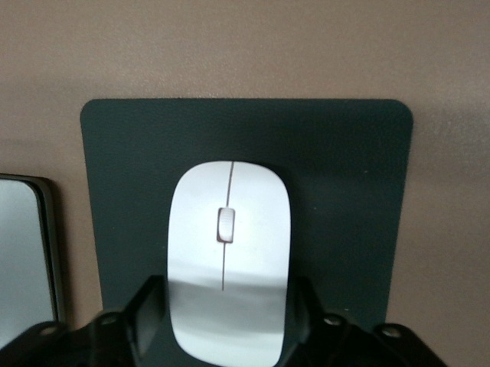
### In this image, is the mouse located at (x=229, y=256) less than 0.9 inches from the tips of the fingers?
No.

